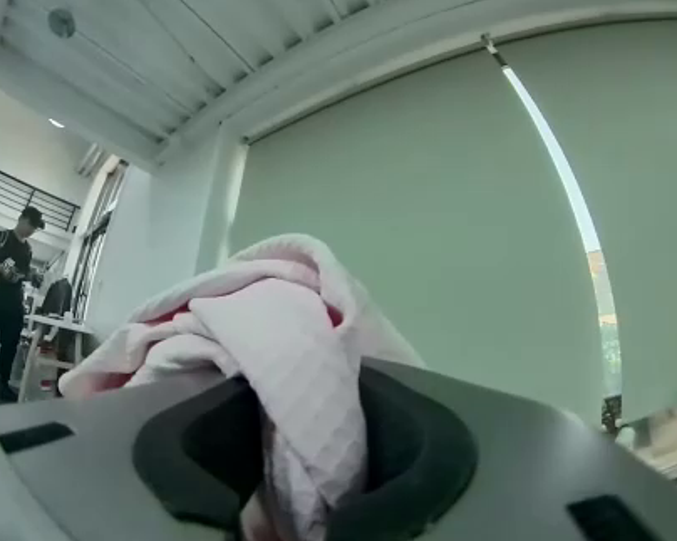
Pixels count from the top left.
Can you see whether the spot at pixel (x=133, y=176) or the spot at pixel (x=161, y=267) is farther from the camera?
the spot at pixel (x=133, y=176)
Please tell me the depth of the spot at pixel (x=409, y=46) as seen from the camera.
106.9 centimetres
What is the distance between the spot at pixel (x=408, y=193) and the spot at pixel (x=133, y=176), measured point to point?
327.7 centimetres
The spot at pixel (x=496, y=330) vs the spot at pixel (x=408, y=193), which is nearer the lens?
the spot at pixel (x=496, y=330)
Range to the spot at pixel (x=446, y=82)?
107.1 centimetres
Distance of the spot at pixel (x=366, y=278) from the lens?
108.5 centimetres
